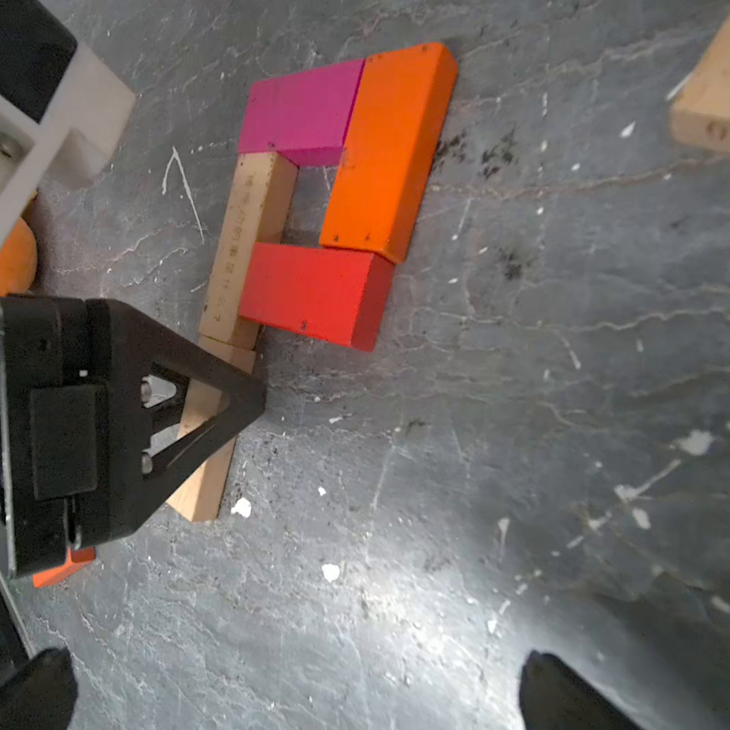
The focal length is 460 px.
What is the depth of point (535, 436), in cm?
13.1
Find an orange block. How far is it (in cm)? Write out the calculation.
Pixel: (407, 80)
Edge pixels: (347, 135), (433, 158)
Size in the image = sqrt((433 - 347)**2 + (158 - 135)**2) = 89 px
Physical size ~ 3.2 cm
Distance = focal length * physical size / size in the image = 460 * 3.2 / 89 = 16.5 cm
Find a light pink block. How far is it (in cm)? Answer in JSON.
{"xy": [297, 111], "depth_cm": 18.3}
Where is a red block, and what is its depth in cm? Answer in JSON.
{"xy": [316, 292], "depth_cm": 17.0}
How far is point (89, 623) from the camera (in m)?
0.29
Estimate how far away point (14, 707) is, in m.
0.07
